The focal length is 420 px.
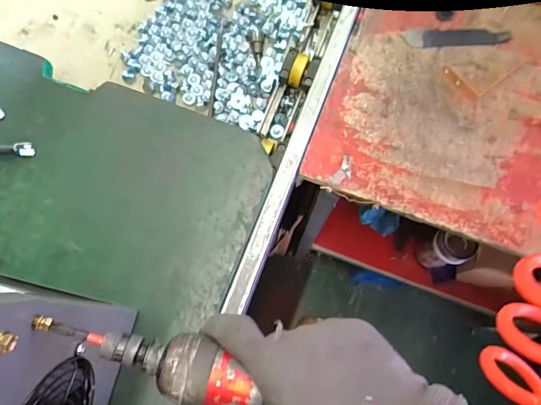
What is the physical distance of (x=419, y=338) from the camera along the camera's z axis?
1.234m

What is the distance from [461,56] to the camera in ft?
1.928

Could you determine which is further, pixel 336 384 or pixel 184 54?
pixel 184 54

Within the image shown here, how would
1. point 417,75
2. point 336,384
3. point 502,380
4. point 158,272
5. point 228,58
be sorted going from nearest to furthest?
point 336,384 → point 502,380 → point 158,272 → point 417,75 → point 228,58

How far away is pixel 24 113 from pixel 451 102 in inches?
22.39

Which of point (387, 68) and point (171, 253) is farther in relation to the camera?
point (387, 68)

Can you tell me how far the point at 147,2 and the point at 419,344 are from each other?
1.116m

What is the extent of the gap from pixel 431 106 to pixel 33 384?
53.7 cm

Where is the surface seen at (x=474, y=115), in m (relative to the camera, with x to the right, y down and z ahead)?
(0.277, -0.118, 0.566)

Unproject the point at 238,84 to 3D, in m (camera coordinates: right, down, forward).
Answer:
(-0.048, -0.181, 0.640)

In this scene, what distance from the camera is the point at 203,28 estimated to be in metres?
0.672

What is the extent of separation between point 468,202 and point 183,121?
0.379 m

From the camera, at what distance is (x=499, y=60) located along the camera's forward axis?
587 mm

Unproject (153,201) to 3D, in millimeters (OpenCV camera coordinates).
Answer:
(-141, -1, 502)

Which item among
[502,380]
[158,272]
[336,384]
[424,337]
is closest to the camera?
[336,384]

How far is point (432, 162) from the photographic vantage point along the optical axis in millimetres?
548

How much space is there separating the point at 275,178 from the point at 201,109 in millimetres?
189

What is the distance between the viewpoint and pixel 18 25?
0.680 metres

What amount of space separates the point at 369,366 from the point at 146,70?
575 millimetres

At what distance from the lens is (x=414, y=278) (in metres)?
1.001

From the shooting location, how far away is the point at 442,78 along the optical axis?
577mm

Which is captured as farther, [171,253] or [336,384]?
[171,253]

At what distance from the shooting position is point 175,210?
19.74 inches
